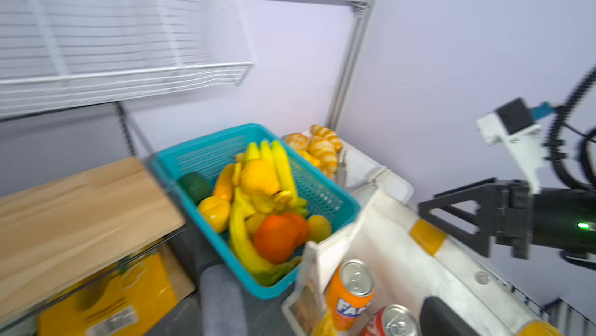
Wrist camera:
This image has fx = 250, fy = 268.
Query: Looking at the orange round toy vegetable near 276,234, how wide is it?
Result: 3 inches.
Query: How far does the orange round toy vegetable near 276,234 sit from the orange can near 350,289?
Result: 5 inches.
